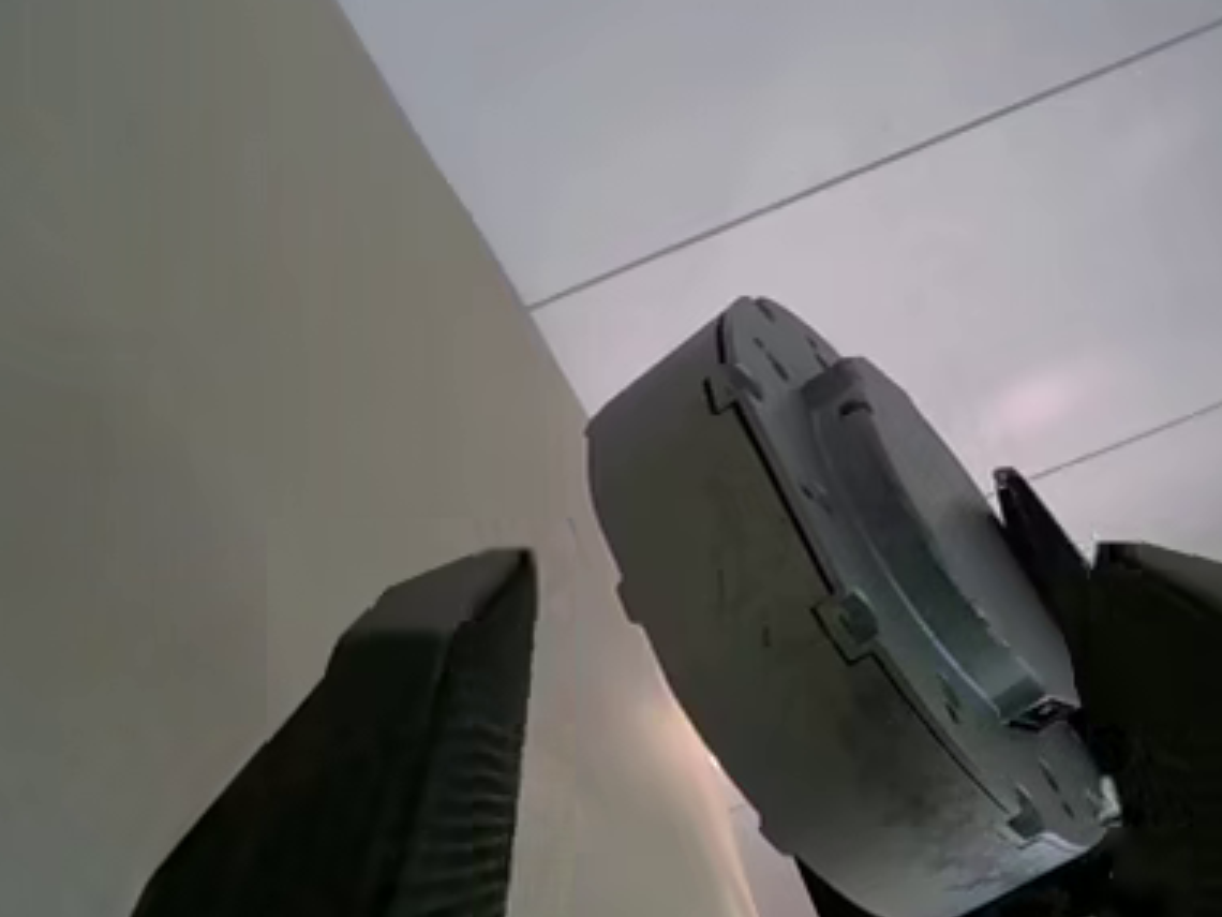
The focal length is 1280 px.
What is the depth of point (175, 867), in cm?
6.6
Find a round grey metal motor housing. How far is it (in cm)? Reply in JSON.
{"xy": [860, 651], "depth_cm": 10.9}
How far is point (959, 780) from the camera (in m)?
0.11
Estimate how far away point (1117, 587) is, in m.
0.10
